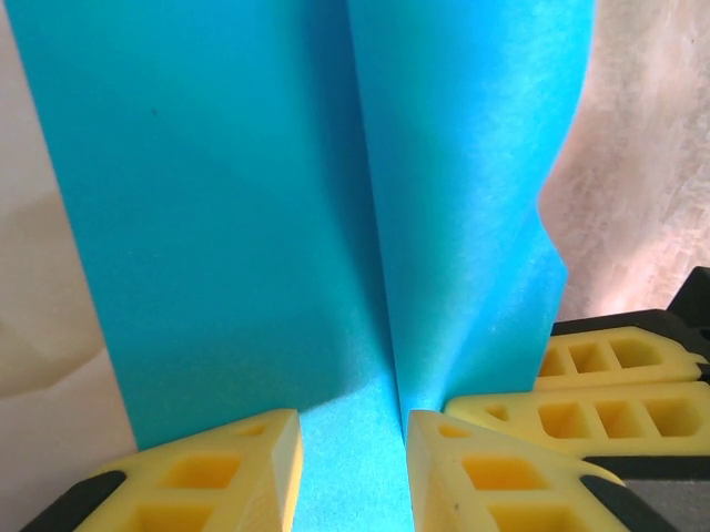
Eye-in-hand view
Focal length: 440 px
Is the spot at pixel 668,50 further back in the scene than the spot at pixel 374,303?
Yep
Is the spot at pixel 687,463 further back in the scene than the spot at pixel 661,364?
Nope
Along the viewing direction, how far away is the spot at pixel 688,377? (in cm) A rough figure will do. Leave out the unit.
9
